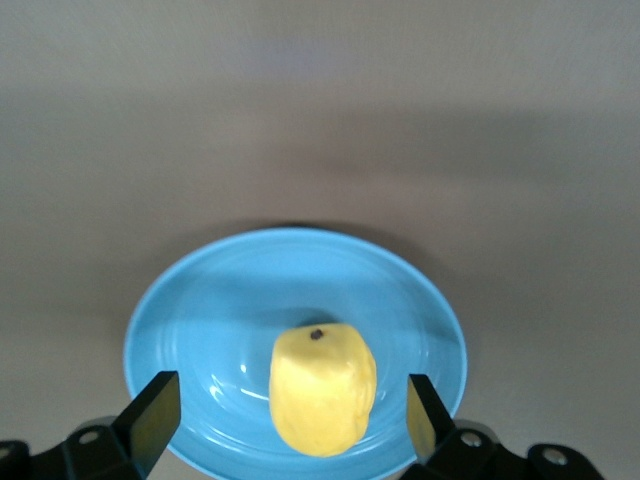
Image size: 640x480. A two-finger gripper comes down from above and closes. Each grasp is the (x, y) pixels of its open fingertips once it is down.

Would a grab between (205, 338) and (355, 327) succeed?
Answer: No

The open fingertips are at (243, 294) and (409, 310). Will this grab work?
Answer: No

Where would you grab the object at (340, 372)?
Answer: [[255, 369], [393, 374]]

